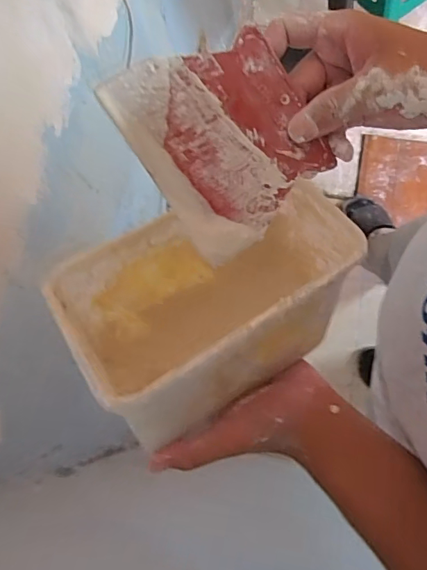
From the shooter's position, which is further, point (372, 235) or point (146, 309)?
point (372, 235)

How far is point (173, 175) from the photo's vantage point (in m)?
0.283

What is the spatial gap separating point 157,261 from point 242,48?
0.165m

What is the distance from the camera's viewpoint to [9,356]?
29.66 inches

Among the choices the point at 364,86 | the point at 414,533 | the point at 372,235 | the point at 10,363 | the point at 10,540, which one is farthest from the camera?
the point at 372,235

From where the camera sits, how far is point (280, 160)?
0.969 ft

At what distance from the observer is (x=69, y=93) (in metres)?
0.762

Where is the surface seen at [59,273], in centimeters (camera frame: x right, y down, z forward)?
(-9.8, -1.1, 33.4)

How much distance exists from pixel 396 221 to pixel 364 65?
4.261ft

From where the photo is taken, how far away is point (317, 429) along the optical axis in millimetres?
391

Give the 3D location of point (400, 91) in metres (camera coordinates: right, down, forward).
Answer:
(0.107, -0.111, 0.257)

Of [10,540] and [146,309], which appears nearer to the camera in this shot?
[146,309]

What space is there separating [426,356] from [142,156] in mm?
245

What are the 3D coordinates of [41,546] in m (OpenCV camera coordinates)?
(-0.188, 0.283, 0.650)

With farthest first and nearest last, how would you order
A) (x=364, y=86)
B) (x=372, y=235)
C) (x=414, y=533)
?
(x=372, y=235), (x=414, y=533), (x=364, y=86)

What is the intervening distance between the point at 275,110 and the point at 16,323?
57.6cm

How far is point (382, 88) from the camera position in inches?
10.14

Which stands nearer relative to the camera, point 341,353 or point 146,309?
point 146,309

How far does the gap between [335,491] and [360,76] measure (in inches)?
11.63

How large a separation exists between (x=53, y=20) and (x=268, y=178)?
58.1 centimetres

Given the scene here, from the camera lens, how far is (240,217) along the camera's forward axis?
0.295m

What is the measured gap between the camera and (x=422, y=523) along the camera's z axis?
37.3 cm

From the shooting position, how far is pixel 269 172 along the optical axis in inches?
11.61
